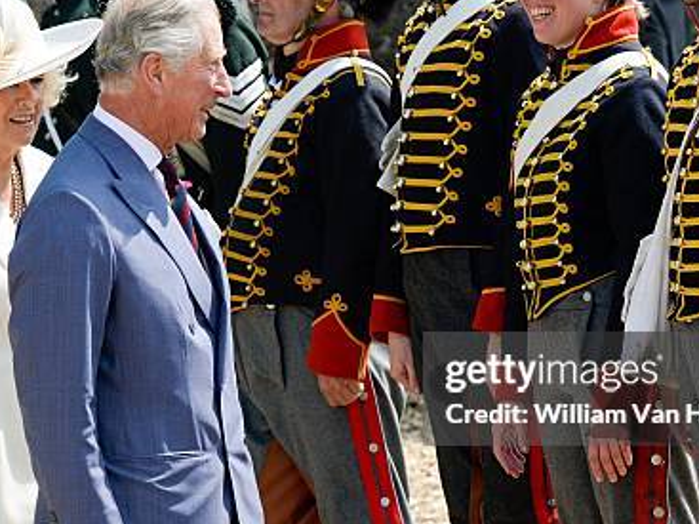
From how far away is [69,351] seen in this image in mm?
8153

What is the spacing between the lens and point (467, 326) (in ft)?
37.1

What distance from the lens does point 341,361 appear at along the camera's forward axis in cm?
1157

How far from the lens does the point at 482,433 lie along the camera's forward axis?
37.2 ft

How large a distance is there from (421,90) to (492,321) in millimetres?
694

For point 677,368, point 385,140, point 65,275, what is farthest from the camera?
point 385,140

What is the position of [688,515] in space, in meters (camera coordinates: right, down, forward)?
(0.76, 0.57, 10.43)

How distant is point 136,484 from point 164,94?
0.77 m

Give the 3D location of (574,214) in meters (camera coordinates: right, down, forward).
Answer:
(0.50, -0.11, 10.34)

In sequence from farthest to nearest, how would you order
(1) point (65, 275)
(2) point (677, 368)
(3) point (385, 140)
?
(3) point (385, 140) → (2) point (677, 368) → (1) point (65, 275)

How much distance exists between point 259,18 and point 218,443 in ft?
13.4

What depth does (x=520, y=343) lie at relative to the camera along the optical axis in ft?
35.4

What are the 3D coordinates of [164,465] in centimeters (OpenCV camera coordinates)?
(-33, 36, 829)

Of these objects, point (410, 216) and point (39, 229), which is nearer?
point (39, 229)

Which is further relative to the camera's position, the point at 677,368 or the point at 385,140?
the point at 385,140

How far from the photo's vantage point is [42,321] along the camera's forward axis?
8.19 m

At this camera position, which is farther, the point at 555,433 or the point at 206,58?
the point at 555,433

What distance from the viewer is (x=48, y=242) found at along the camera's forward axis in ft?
27.1

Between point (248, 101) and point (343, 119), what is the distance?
1.20 metres

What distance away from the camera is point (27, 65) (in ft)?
32.6

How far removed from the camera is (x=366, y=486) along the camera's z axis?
11658mm

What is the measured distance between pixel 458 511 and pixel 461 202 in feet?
2.88

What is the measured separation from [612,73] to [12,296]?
2.44 meters
